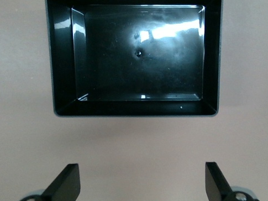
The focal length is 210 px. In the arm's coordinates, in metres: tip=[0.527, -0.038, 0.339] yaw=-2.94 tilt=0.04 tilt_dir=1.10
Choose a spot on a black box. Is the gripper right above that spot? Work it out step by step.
Black box: at (61, 54)
Where the gripper would land: (154, 92)
Offset right in the image ≈ -0.189 m
Offset up in the image ≈ 0.090 m
Image right, in the arm's axes = (cos(yaw), sin(yaw)) = (cos(-2.94), sin(-2.94)) = (-0.980, -0.200)
Image up, in the arm's axes = (-sin(yaw), cos(yaw)) = (0.200, -0.980)
Move = offset right × image right + offset up × image up = -0.189 × (-0.980, -0.200) + 0.090 × (0.200, -0.980) = (0.203, -0.050) m
Target = tip + move = (0.527, -0.038) + (0.203, -0.050) = (0.730, -0.088) m
Distance to move = √(0.203² + (-0.050)²) = 0.209 m
Lined up (within 0.02 m)? 0.209 ≥ 0.02, so no
